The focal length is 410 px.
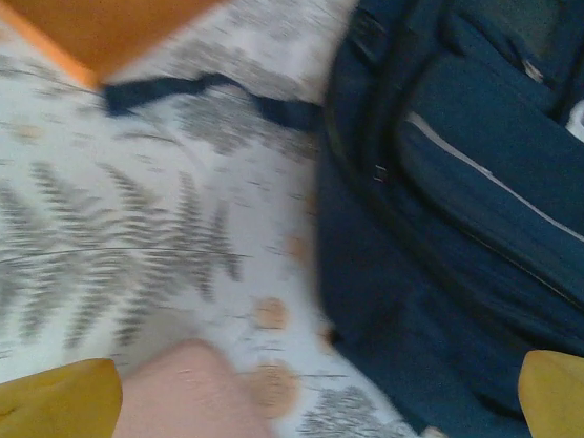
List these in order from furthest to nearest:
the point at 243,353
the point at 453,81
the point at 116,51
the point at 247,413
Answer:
the point at 453,81
the point at 116,51
the point at 243,353
the point at 247,413

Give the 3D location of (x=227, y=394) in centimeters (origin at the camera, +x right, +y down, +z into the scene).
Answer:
(-2.8, 7.6, 17.6)

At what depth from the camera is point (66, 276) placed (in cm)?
20.1

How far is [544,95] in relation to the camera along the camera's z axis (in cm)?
32.4

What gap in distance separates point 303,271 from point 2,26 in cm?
22.1

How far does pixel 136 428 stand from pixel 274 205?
140 millimetres

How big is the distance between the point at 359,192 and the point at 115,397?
0.485ft

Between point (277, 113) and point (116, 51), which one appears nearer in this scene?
point (116, 51)

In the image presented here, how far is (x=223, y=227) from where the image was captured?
23.8 centimetres

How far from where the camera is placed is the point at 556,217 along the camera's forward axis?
0.840 ft

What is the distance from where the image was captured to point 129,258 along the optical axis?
21.4cm

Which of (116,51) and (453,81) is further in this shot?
(453,81)

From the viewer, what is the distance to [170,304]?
0.211 m

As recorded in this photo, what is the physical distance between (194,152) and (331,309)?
123mm

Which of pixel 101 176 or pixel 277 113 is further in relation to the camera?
pixel 277 113

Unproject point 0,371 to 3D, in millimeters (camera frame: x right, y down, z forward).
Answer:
(-124, 65, 178)

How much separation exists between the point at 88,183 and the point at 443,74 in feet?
0.777

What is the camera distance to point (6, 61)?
9.21 inches

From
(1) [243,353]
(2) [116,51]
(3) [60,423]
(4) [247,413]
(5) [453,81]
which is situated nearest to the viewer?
(3) [60,423]

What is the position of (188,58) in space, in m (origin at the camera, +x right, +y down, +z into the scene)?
(-0.069, -0.107, 0.278)

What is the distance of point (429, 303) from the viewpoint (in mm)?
195

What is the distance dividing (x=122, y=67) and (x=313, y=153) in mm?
130

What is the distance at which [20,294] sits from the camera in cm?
19.2
